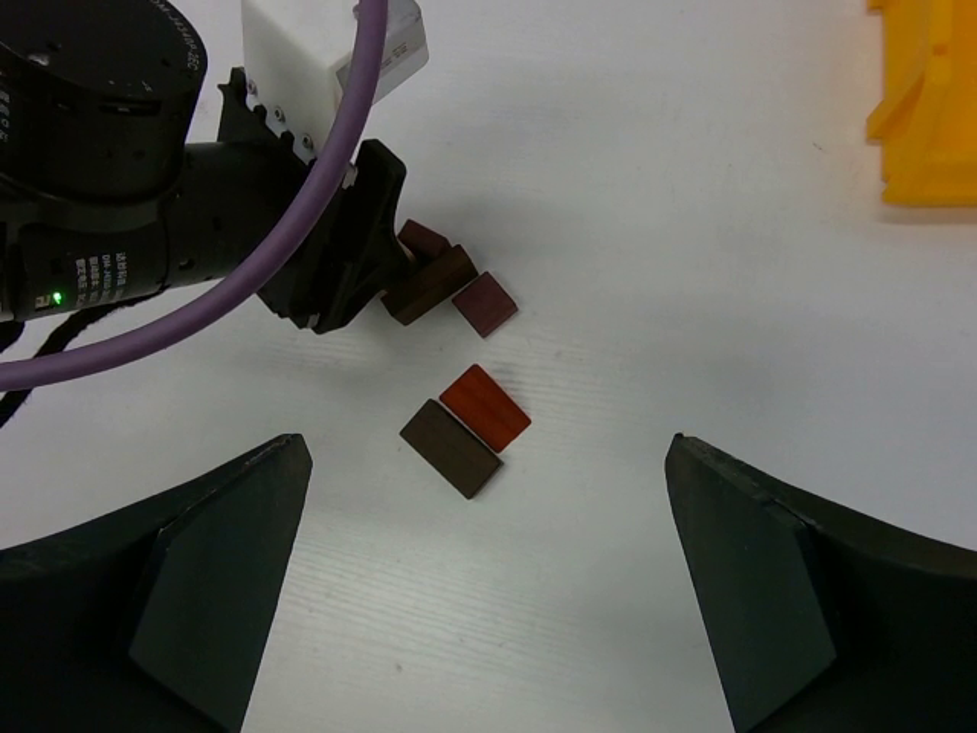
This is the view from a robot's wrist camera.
Operator: To push the yellow plastic bin near <924, 122> out of the shot without it ever being centred, should the camera turn right or left?
Robot: left
Operator: If a crop mistakenly cut the part of the yellow plastic bin near <924, 122> out of the photo, which half was kept, right or left?
Robot: left
